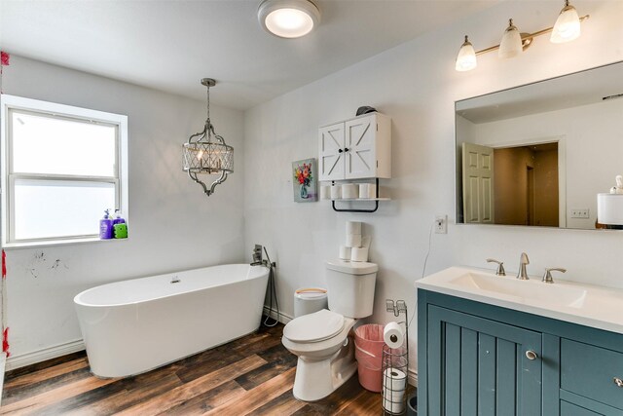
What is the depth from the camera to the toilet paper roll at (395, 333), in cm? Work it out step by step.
Edges: (394, 321), (394, 349)
Physical span parallel to the image plane: about 16.8 cm
Span in the image = 349 - 321 = 28 px
Focal length: about 300 px
Distance from the camera = focal length * physical span / span in the image = 300 * 16.8 / 28 = 180.0 cm
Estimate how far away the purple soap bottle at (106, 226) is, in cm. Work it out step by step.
Edges: (106, 209), (106, 239)
Physical span parallel to the image plane: about 28.2 cm
Span in the image = 239 - 209 = 30 px
Distance from the camera = focal length * physical span / span in the image = 300 * 28.2 / 30 = 282.0 cm
